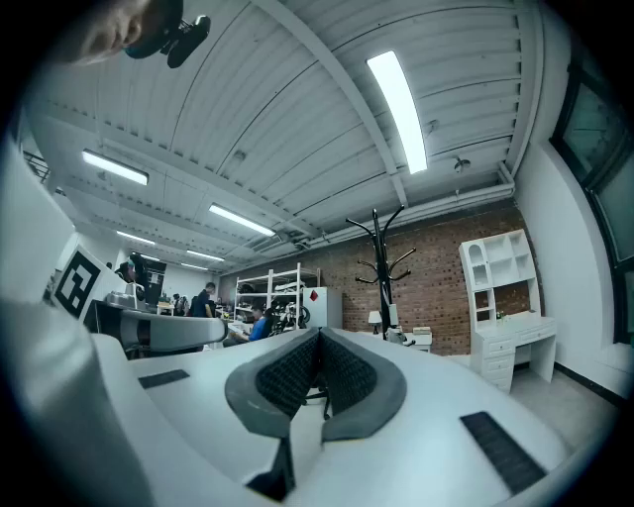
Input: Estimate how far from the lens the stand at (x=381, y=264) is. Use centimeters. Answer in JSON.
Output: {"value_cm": 67.6}
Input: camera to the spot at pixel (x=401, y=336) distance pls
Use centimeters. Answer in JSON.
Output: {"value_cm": 53.1}
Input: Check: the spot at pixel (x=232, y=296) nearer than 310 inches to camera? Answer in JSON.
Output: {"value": true}
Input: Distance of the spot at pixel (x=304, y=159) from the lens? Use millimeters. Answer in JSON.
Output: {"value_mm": 1646}
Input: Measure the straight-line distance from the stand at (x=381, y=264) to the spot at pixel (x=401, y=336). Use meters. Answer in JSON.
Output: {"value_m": 0.329}
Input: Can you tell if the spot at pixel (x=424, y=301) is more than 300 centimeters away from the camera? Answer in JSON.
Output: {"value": false}
